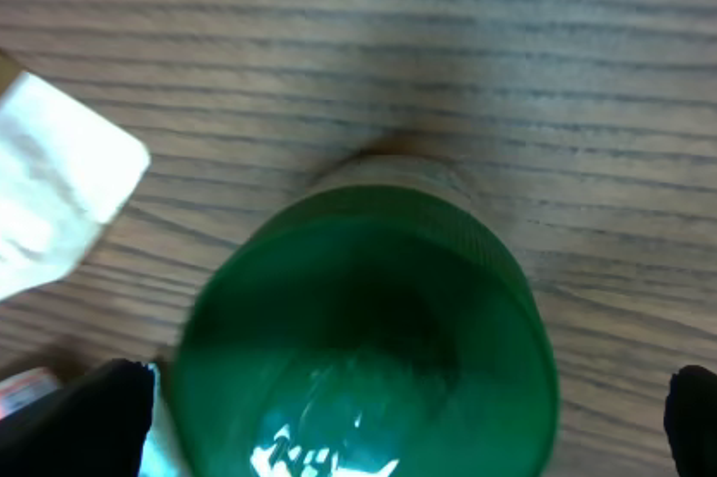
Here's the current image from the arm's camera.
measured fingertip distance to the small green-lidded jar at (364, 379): 11 mm
